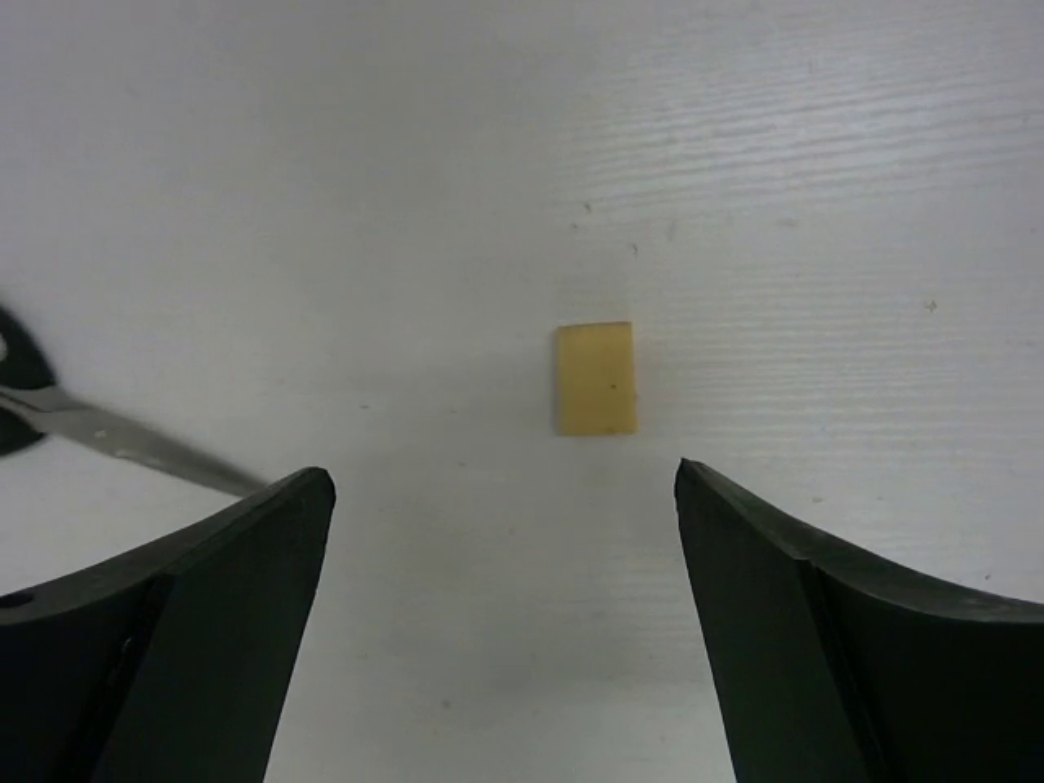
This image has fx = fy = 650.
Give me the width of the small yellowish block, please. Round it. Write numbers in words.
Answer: One inch
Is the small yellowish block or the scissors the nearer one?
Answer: The small yellowish block
